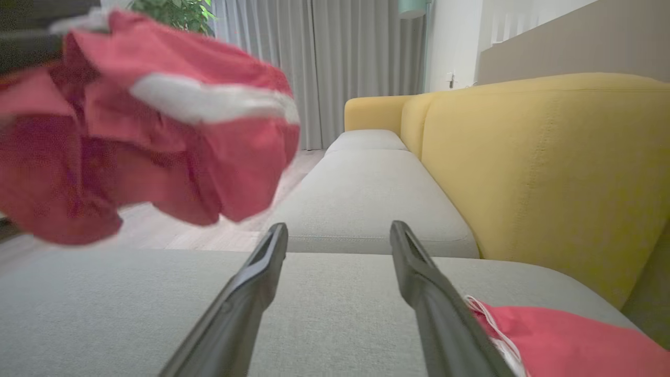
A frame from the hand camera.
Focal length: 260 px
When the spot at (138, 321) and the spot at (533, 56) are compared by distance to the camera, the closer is the spot at (138, 321).
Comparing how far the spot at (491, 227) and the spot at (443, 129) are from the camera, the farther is the spot at (443, 129).
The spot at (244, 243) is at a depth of 128.2 cm.
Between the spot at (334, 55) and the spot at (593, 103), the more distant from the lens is the spot at (334, 55).
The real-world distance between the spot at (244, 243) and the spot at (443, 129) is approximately 105.4 cm.
